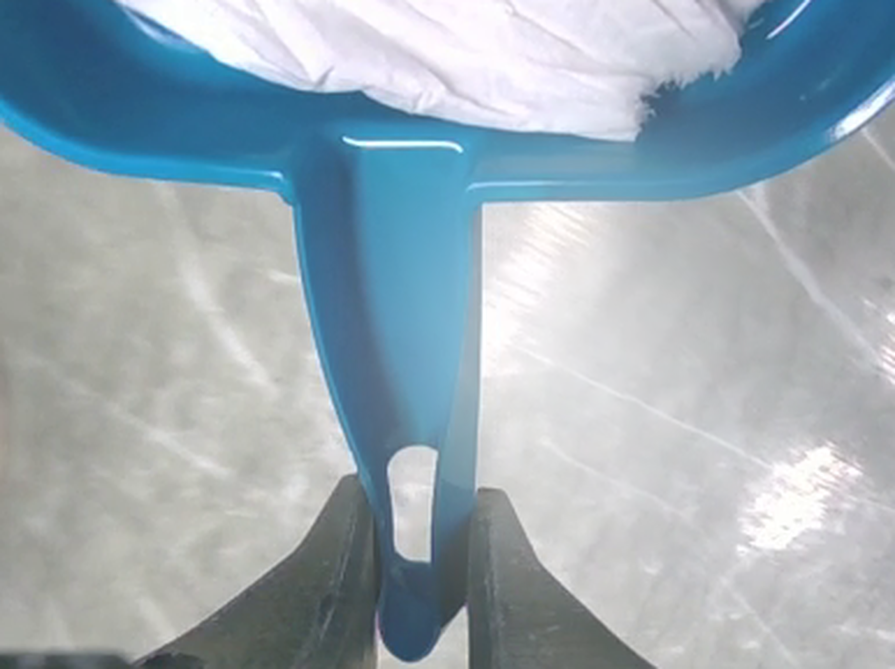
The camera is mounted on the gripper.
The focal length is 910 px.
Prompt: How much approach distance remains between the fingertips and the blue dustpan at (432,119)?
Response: around 0.4 inches

